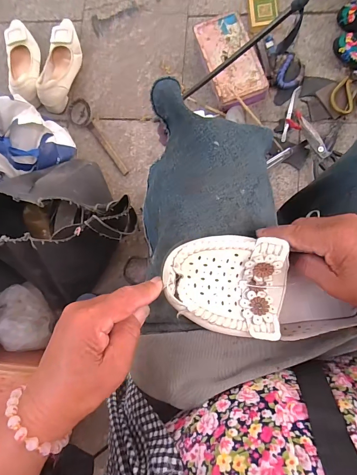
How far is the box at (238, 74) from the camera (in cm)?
76.5
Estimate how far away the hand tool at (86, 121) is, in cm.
79.1
